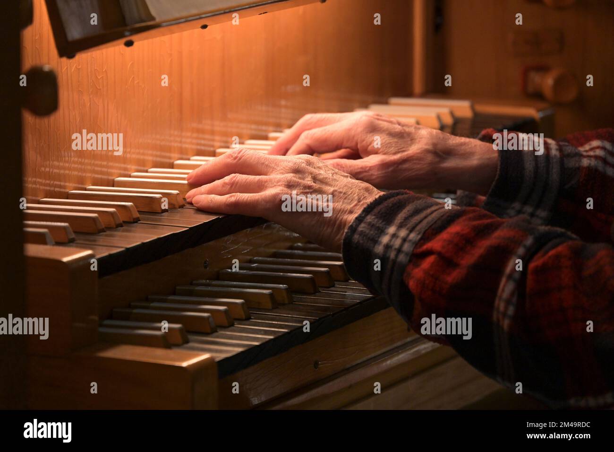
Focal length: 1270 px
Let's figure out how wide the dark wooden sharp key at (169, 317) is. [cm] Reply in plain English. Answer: The width across the dark wooden sharp key at (169, 317) works out to 1.0 cm.
